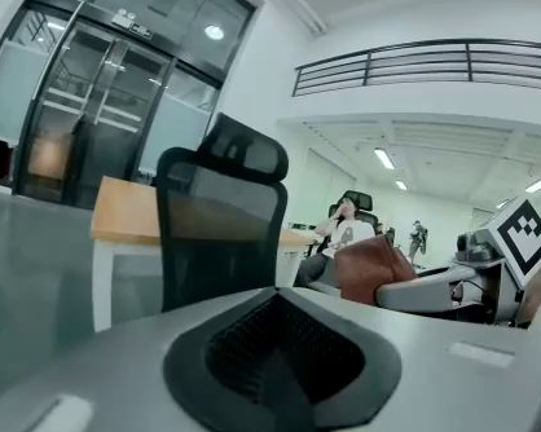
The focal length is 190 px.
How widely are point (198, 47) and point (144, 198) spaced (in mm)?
3124

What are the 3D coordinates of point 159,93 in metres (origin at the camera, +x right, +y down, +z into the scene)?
(-1.644, -1.748, 2.327)

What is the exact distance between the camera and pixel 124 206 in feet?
2.116

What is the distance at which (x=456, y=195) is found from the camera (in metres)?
4.565

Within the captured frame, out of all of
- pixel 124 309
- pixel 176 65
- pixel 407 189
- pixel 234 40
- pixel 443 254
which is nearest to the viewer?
pixel 124 309

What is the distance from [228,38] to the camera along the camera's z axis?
2678 mm

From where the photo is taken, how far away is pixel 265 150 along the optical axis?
0.663 meters

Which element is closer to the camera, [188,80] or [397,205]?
[188,80]

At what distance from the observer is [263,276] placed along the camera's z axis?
73.0cm

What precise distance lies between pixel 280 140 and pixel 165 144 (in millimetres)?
2151

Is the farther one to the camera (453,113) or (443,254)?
(443,254)

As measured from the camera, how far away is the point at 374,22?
2314 millimetres

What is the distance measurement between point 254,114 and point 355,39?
243.8cm

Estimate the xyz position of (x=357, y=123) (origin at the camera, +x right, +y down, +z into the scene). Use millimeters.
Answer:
(1601, -1670, 3143)

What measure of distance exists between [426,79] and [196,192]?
315.4 cm

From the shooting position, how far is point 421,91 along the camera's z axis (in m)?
1.739

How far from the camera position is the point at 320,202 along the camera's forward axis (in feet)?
17.602

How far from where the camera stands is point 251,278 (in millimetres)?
686

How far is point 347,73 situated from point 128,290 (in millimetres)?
4019

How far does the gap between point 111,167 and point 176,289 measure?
275.4 centimetres

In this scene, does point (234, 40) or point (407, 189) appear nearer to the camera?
point (234, 40)

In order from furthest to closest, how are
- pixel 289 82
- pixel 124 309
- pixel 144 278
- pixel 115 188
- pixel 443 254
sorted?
pixel 443 254 → pixel 289 82 → pixel 144 278 → pixel 124 309 → pixel 115 188

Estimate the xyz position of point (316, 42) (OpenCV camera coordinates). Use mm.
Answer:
(997, -3792, 3256)
